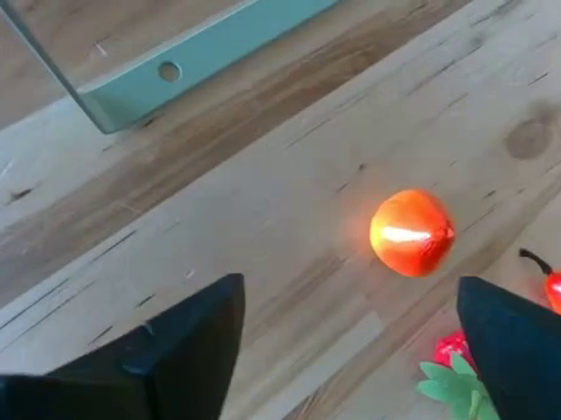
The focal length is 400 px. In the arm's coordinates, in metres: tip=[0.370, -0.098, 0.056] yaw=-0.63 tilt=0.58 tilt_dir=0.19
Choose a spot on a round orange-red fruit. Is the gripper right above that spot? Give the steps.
Round orange-red fruit: at (413, 234)
Where the gripper would land: (297, 284)
Gap right in the picture ≈ 0.031 m
Gap up in the picture ≈ 0.018 m
Picture right, in the arm's axes = (cos(yaw), sin(yaw)) = (cos(-0.63), sin(-0.63)) = (0.808, -0.589)
Picture up, in the arm's axes = (-sin(yaw), cos(yaw)) = (0.589, 0.808)
Move = gap right × picture right + gap up × picture up = 0.031 × (0.808, -0.589) + 0.018 × (0.589, 0.808) = (0.036, -0.004) m
Target = tip + move = (0.370, -0.098) + (0.036, -0.004) = (0.406, -0.102) m
Distance to move = √(0.036² + (-0.004)²) = 0.036 m
Lined up (within 0.02 m)? 0.036 ≥ 0.02, so no
